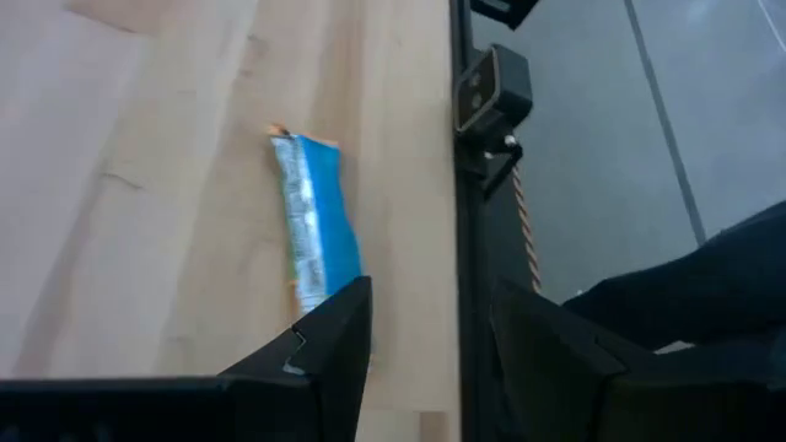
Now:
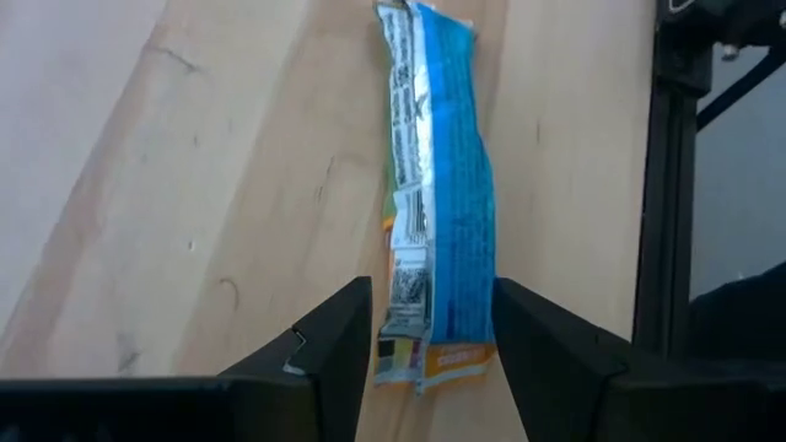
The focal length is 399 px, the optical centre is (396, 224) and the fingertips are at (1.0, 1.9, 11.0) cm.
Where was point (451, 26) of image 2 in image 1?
[324, 149]
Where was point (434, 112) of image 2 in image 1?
[317, 209]
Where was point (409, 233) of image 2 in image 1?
[309, 288]
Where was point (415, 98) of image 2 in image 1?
[304, 200]
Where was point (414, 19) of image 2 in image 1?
[298, 147]
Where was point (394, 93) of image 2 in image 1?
[289, 197]
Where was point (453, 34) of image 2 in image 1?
[326, 155]
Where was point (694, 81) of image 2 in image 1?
[478, 169]
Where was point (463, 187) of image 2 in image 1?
[341, 254]
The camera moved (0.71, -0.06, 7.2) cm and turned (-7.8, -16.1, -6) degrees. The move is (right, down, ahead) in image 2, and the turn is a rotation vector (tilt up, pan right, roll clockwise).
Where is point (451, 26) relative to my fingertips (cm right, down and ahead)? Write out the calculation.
Match in image 1: (324, 149)
Lens distortion: small
Without the rotation = (324, 149) rotated by (7.8, 16.1, 6) degrees = (448, 90)
Disparity in y = 90 - 26 = 64 px
Pixels from centre = 90 - 224 = -134 px
Depth = (focal length × move down - pixels from centre × move ahead) / disparity = (399 × (-0.06) - (-134) × 7.2) / 64 = (-23.94 - (-964.8)) / 64 = 940.86 / 64 = 14.7 cm
Right of the camera = (x - centre x) × depth / focal length = (451 - 396) × 14.7 / 399 = 2.0 cm
Down from the camera = (y - centre y) × depth / focal length = (26 - 224) × 14.7 / 399 = -7.3 cm
Offset = (right, down, depth) - fingertips = (2.0, -7.3, 14.7) - (1.0, 1.9, 11.0) = (1.0, -9.2, 3.7) cm
Would closing now pinch that exact spot? no
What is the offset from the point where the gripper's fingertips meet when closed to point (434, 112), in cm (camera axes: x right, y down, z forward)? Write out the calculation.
Match in image 1: (317, 209)
Lens distortion: small
Without the rotation = (317, 209) rotated by (7.8, 16.1, 6) degrees = (435, 152)
Disparity in y = 152 - 112 = 40 px
Pixels from centre = 152 - 224 = -72 px
Depth = (focal length × move down - pixels from centre × move ahead) / disparity = (399 × (-0.06) - (-72) × 7.2) / 40 = (-23.94 - (-518.4)) / 40 = 494.46 / 40 = 12.4 cm
Right of the camera = (x - centre x) × depth / focal length = (434 - 396) × 12.4 / 399 = 1.2 cm
Down from the camera = (y - centre y) × depth / focal length = (112 - 224) × 12.4 / 399 = -3.5 cm
Offset = (right, down, depth) - fingertips = (1.2, -3.5, 12.4) - (1.0, 1.9, 11.0) = (0.2, -5.4, 1.4) cm
Would closing now pinch that exact spot? no
